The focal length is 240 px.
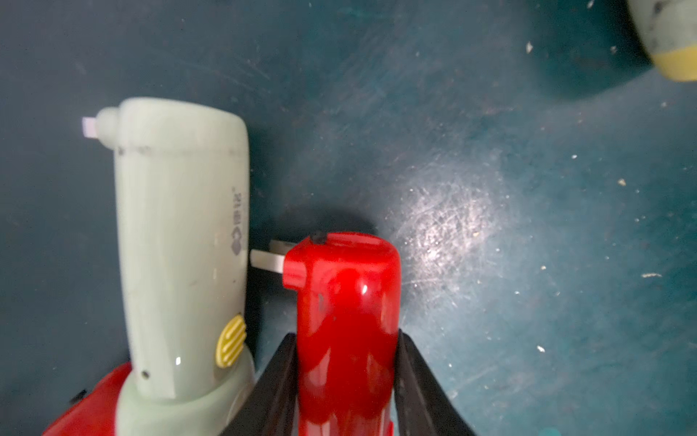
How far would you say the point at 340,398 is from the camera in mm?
77

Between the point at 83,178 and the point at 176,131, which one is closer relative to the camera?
the point at 176,131

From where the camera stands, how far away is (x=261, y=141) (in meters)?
0.10

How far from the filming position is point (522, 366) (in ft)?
0.37

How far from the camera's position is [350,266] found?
0.07 meters

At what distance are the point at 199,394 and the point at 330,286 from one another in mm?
54

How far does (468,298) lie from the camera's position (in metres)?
0.11

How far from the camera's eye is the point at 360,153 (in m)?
0.09

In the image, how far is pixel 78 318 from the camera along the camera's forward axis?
11.8 cm

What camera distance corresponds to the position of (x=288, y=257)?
79mm

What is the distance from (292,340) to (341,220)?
45mm

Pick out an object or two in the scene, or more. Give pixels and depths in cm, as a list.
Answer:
- pale green flashlight (181, 246): 7.0 cm
- red flashlight (347, 302): 7.3 cm
- white plug prong (268, 260): 10.0 cm

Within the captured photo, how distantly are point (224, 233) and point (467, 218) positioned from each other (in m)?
0.09

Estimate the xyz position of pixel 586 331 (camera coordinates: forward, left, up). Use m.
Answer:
(0.107, -0.106, -0.050)

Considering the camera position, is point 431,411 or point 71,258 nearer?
point 431,411

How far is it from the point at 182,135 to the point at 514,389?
167mm

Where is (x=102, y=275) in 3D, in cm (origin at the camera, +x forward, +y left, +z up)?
(11.2, 11.1, -2.8)

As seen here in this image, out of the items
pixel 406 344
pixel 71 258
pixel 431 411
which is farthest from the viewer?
pixel 71 258
